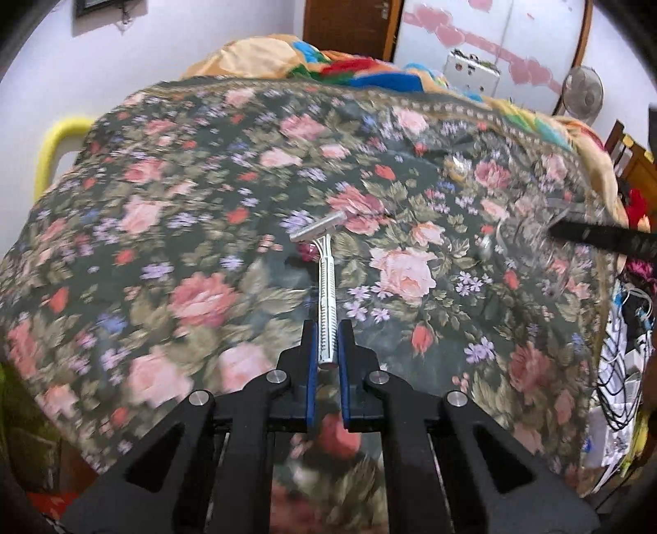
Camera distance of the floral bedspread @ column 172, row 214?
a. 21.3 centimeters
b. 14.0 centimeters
a

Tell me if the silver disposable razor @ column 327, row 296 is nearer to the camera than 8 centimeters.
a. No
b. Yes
a

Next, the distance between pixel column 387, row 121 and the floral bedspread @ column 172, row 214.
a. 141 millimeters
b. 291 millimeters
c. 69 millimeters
b

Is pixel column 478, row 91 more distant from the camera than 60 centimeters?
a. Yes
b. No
a

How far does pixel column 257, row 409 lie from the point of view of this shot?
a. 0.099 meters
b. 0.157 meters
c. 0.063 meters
c

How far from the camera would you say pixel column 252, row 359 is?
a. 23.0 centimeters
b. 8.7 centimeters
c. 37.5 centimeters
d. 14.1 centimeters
d

